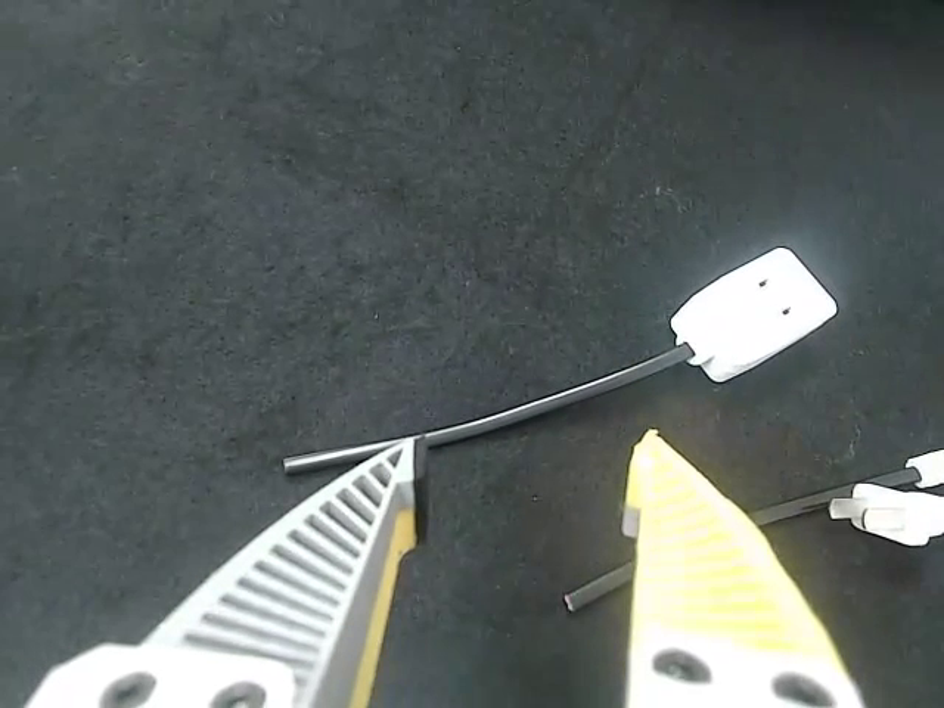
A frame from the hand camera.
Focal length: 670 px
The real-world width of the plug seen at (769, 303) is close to twenty-nine millimetres.
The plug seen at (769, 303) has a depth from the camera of two hundred seventeen millimetres.
